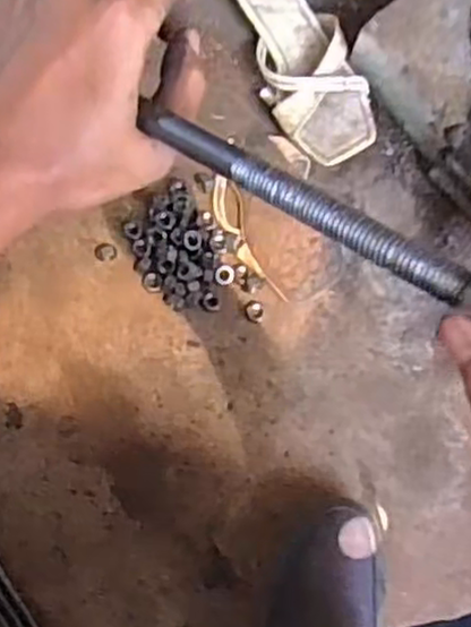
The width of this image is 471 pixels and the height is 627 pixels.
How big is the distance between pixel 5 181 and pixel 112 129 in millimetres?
47

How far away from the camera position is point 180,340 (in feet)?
2.577

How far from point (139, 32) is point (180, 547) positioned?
0.531 metres

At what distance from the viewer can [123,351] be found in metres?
0.774

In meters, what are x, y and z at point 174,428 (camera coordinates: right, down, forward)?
(-0.061, 0.115, 0.760)

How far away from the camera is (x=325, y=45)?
2.902 feet

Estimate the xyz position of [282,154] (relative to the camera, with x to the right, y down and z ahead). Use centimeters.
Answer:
(4.2, -15.7, 85.0)

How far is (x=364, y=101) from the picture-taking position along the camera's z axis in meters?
0.873

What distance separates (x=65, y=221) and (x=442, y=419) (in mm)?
424

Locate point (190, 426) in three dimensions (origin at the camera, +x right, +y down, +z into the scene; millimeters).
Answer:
(-46, 113, 762)

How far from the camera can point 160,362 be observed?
778 millimetres

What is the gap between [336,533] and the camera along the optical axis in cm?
70.1

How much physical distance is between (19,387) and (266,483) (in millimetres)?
259

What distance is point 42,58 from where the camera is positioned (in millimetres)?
307

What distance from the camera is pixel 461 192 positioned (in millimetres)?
851

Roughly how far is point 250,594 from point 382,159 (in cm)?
46.5

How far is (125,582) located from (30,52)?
53.6 centimetres

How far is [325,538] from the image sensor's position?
0.702 meters
